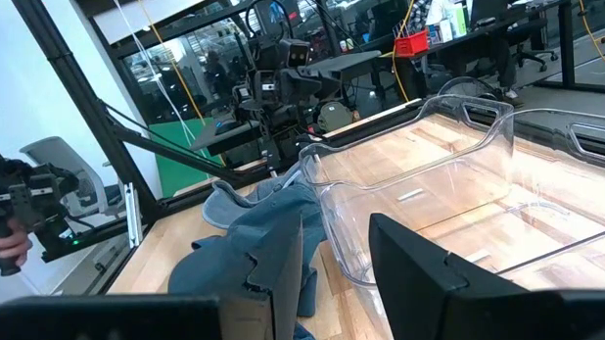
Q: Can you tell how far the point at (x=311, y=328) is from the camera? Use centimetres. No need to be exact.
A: approx. 32 cm
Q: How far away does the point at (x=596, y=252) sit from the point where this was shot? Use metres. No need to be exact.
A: approx. 0.28 m
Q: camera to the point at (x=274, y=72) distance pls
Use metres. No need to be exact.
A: approx. 0.58 m
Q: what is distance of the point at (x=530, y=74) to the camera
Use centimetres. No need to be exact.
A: approx. 356 cm
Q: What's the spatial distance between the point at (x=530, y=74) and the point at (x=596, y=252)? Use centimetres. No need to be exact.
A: approx. 419 cm
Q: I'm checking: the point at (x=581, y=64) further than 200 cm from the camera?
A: yes
